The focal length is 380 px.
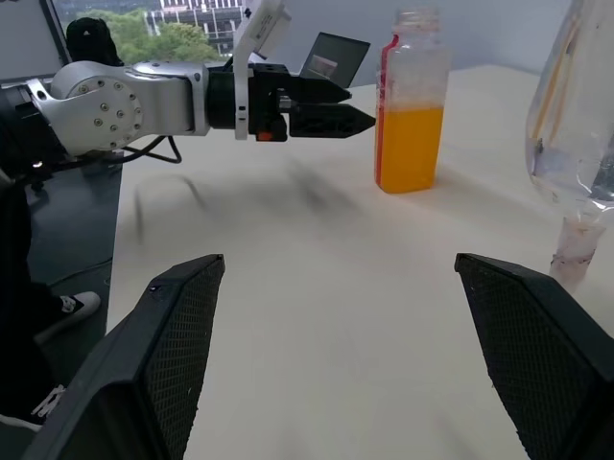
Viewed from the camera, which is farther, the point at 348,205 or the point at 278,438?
the point at 348,205

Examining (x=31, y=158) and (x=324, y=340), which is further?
(x=31, y=158)

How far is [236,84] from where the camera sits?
1.028 ft

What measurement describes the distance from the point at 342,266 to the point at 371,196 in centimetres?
11.4

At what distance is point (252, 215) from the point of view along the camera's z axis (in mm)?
357

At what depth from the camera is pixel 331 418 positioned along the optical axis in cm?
18.6

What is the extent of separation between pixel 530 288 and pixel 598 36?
0.381 feet

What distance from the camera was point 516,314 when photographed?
7.6 centimetres

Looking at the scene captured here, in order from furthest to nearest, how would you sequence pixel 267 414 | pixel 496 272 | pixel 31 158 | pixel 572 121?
pixel 31 158 → pixel 267 414 → pixel 572 121 → pixel 496 272

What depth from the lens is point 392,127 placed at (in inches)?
13.64

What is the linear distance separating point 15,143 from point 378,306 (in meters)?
0.292

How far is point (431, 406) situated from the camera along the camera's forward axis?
186 mm

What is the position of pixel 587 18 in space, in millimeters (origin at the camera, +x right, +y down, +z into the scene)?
(101, -77, 134)

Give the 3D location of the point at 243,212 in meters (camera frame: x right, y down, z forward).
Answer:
(-0.058, -0.019, 0.364)

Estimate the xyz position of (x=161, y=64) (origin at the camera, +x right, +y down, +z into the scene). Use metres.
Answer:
(-0.122, -0.144, 0.322)

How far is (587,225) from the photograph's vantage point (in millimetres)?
172

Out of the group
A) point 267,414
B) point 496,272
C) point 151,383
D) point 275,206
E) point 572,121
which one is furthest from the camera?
point 275,206

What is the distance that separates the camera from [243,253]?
309mm

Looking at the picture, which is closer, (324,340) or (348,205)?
(324,340)

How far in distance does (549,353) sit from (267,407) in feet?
0.517

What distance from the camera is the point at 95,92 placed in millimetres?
286

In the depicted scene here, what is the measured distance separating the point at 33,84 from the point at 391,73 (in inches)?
11.19
